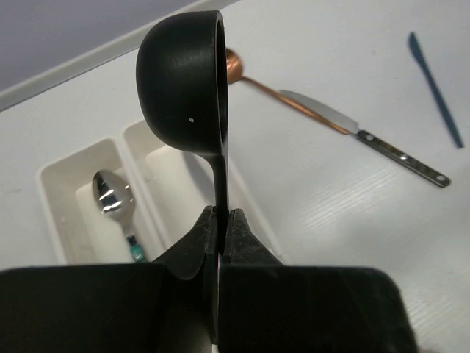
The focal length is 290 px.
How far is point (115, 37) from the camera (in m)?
0.456
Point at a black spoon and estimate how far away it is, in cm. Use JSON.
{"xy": [181, 62], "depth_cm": 8.9}
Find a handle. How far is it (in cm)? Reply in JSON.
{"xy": [372, 141], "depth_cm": 35.0}
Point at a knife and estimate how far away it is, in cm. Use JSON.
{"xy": [328, 113], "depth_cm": 37.0}
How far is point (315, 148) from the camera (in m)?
0.359
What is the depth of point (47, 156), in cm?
37.9
